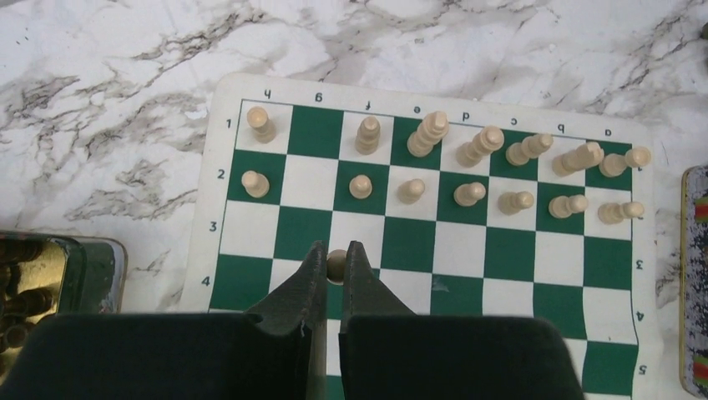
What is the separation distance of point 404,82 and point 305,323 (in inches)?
9.36

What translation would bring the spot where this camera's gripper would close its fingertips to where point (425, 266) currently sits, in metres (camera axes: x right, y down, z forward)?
(0.055, 0.025, 0.105)

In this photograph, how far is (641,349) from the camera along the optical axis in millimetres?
254

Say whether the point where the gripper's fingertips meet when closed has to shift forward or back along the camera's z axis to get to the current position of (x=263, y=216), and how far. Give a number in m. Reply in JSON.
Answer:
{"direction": "forward", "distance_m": 0.103}

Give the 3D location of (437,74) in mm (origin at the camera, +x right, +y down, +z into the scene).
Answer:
(61, -99, 275)

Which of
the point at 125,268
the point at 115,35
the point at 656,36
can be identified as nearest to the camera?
the point at 125,268

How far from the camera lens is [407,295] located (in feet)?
0.822

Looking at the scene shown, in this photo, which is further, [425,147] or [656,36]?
[656,36]

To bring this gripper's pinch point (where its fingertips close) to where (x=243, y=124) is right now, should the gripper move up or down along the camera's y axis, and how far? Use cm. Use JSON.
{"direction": "up", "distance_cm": 7.6}

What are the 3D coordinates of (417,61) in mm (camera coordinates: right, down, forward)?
(46, -109, 275)

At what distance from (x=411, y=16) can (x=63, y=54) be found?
10.19 inches

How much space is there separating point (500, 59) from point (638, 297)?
0.204 metres

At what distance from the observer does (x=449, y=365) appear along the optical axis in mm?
31

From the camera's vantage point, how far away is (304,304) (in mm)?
83

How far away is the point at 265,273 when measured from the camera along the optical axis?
0.810 ft

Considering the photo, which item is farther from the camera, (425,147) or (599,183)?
(599,183)

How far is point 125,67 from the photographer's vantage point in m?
0.261

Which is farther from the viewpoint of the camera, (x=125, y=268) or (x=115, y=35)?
(x=115, y=35)

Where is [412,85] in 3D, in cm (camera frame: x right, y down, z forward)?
(4.1, -9.0, 27.3)

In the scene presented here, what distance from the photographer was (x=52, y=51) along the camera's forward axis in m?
0.260

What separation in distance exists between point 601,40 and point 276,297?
0.332 metres

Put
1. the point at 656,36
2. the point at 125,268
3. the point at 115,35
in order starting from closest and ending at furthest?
the point at 125,268, the point at 115,35, the point at 656,36

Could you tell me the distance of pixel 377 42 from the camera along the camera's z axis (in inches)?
10.85

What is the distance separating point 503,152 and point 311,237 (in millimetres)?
154

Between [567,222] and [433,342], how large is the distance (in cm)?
27.5

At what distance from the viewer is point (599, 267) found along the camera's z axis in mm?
261

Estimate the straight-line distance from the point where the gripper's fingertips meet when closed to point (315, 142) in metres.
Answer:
0.131
